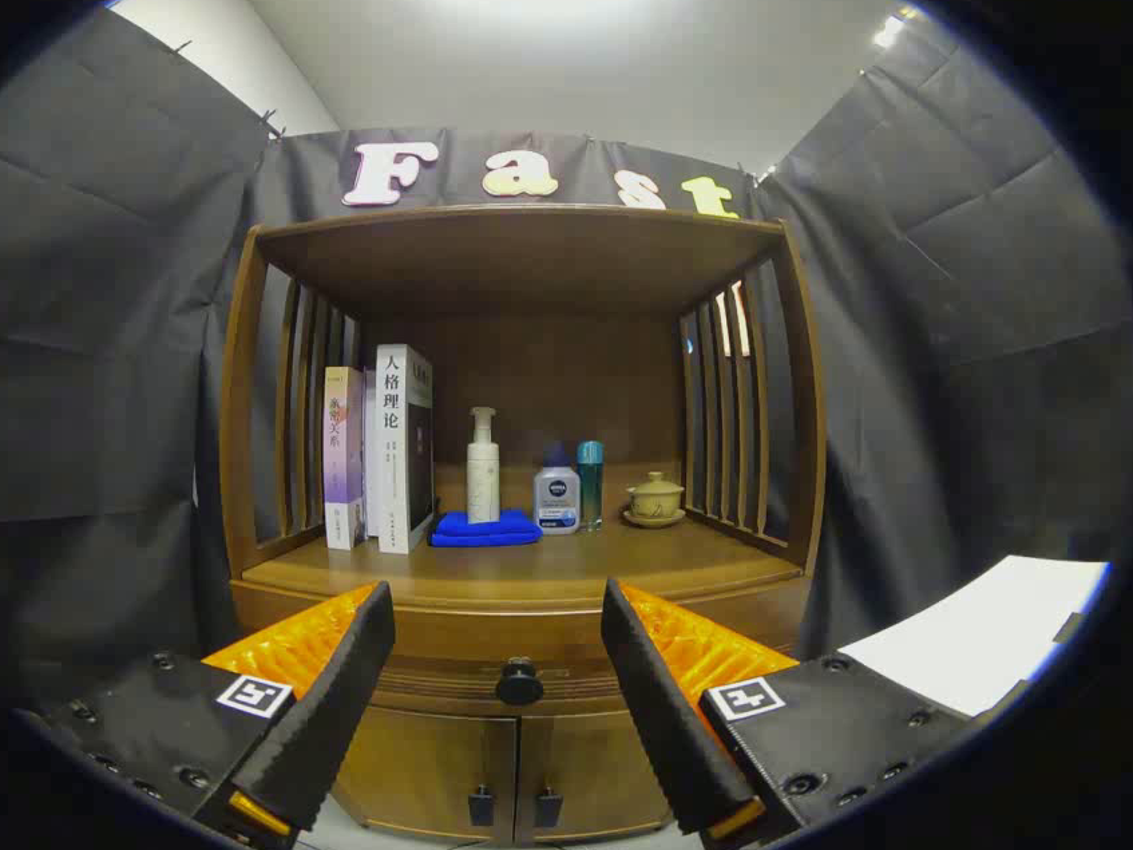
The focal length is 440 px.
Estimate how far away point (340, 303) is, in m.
0.591
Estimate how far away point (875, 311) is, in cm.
84.5
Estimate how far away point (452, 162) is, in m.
1.090
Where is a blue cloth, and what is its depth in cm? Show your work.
Location: (515, 529)
Opposite edges: (433, 530), (537, 526)
Apparent size = √((537 − 433)² + (530 − 526)²) = 104 px
Physical size ≈ 12.5 cm
Depth = focal length × physical size / apparent size = 440 × 12.5 / 104 = 52.9 cm
